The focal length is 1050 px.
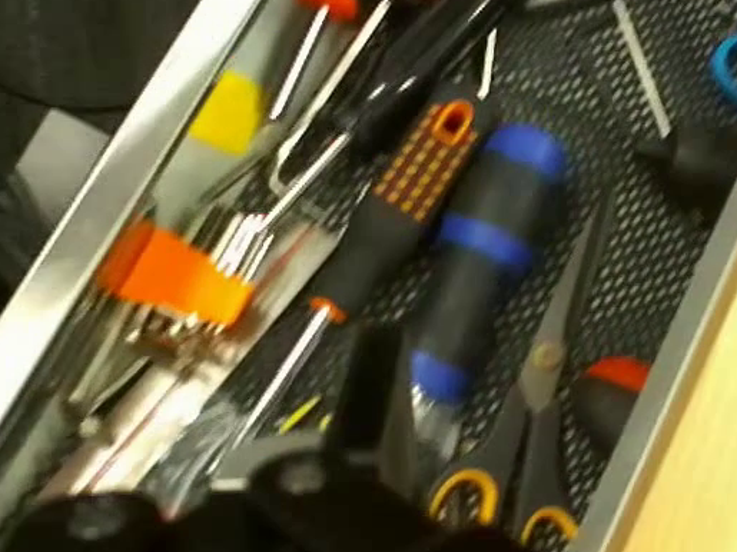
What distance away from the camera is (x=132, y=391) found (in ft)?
1.414

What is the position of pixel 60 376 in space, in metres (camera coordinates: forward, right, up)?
(0.398, -0.107, -0.036)

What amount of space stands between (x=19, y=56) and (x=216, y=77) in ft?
2.525

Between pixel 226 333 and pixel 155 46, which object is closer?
pixel 226 333

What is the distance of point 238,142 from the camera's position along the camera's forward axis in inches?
17.72

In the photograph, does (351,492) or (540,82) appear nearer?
(351,492)

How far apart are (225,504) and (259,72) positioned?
35.2 centimetres

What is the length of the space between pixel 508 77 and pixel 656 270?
0.113m

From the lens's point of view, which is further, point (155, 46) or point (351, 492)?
point (155, 46)

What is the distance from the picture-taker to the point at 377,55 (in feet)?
1.549

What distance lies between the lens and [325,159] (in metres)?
0.462

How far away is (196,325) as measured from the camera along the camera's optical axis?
434 mm

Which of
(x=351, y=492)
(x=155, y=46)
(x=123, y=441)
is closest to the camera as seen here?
(x=351, y=492)

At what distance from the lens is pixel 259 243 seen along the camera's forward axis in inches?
17.77

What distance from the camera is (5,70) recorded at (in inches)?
44.07

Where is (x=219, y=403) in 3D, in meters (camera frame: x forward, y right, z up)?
(0.436, -0.058, -0.052)

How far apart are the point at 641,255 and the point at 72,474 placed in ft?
0.834

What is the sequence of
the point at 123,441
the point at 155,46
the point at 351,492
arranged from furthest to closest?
the point at 155,46
the point at 123,441
the point at 351,492

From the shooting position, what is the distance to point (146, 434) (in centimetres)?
42.6

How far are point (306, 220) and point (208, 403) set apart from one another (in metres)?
0.087

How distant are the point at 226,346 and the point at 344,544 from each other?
0.348 m

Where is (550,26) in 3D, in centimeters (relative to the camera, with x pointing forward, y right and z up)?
(49.6, 8.6, 11.8)

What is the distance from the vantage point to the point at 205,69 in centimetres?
41.5
